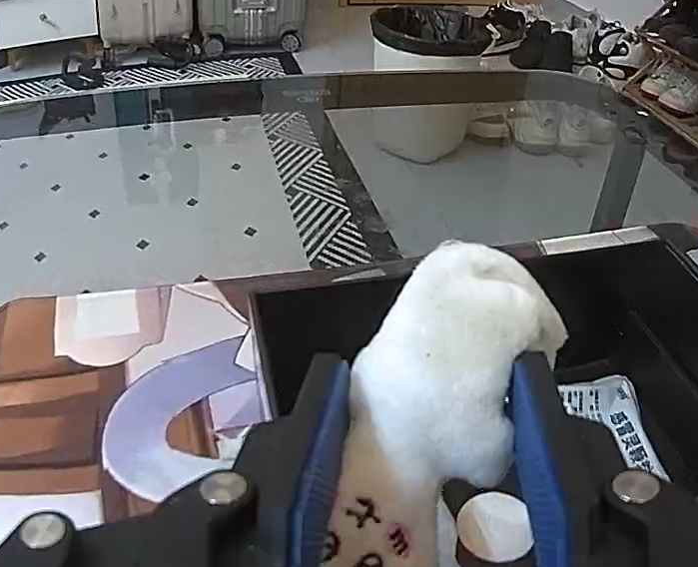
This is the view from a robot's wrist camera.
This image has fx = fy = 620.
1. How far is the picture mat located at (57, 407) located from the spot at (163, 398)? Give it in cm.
5.0 cm or so.
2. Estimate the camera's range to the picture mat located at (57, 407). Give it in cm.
Looks like 24.7 cm.
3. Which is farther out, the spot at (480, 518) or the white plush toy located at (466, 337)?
Probably the spot at (480, 518).
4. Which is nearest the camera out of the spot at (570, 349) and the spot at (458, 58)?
the spot at (570, 349)
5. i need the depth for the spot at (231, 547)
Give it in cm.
Maybe 7.8 cm.
